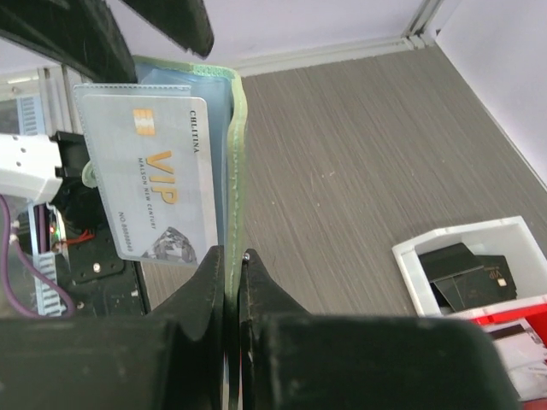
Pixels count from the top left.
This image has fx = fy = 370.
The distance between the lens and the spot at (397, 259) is 551 mm.
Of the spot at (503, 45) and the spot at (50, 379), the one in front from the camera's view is the spot at (50, 379).
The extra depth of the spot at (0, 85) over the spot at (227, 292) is 497 mm.
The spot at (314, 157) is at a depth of 641 mm.
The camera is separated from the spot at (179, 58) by 718 mm.
